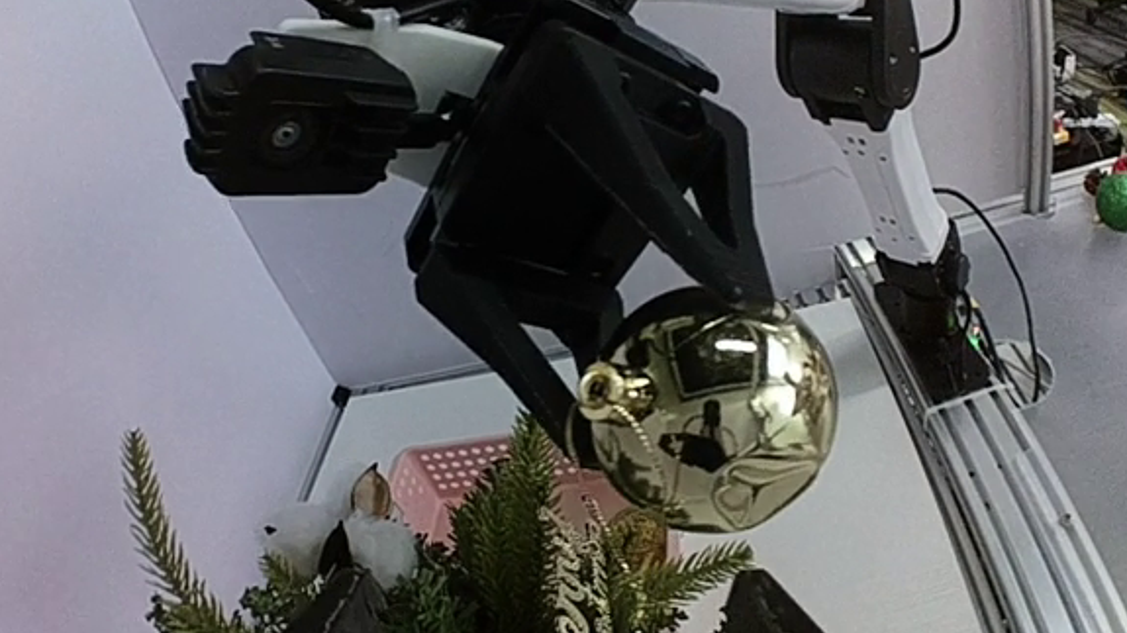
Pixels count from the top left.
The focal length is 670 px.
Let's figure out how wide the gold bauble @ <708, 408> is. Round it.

Around 5 centimeters

